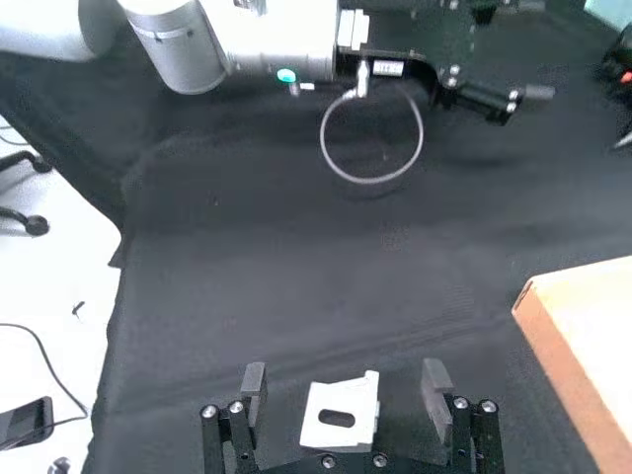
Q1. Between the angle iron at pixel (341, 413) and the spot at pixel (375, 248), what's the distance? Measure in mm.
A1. roughly 129 millimeters

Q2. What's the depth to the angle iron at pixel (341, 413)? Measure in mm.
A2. roughly 216 millimeters

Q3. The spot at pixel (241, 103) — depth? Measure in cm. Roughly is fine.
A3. roughly 43 centimeters

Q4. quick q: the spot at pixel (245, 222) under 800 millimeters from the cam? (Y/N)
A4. Y

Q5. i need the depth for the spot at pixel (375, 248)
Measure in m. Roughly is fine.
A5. roughly 0.30 meters

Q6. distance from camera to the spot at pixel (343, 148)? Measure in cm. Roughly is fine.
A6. roughly 38 centimeters

